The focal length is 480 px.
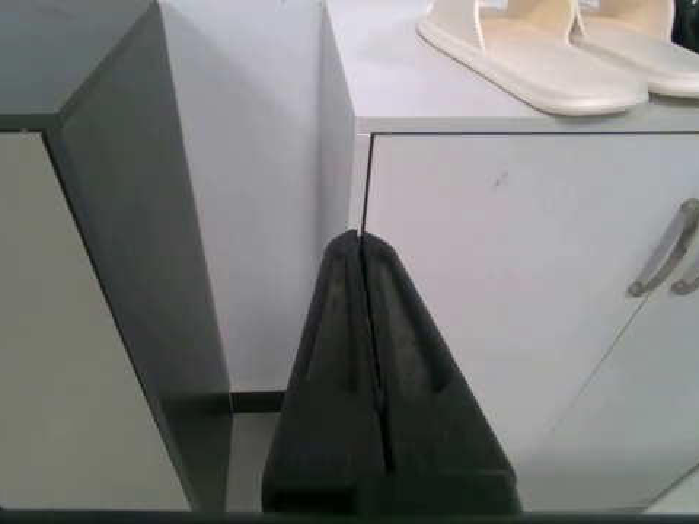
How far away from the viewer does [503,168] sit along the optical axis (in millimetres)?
219

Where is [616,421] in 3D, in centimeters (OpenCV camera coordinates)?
(21.7, 13.0, 39.8)

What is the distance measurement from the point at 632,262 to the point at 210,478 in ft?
1.425

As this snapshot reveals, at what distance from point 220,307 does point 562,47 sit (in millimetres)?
418

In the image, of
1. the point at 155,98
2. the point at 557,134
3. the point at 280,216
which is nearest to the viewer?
the point at 557,134

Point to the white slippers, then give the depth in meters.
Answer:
(557, 58), 0.221 meters

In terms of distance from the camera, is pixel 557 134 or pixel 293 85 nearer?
pixel 557 134

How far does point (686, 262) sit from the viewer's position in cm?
27.3

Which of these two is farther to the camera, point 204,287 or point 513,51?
point 204,287

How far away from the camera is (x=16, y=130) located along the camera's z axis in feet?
0.585

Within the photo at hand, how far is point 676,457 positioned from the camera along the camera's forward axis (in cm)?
46.4

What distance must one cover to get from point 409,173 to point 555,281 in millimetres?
117

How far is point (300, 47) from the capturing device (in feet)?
1.158

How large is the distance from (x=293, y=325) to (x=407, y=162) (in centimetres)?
38.7

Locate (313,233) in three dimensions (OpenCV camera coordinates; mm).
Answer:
(-36, -28, 475)

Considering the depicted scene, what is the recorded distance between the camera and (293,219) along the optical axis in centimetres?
46.0

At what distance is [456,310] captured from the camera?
28.3 centimetres

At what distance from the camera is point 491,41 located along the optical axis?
238 mm
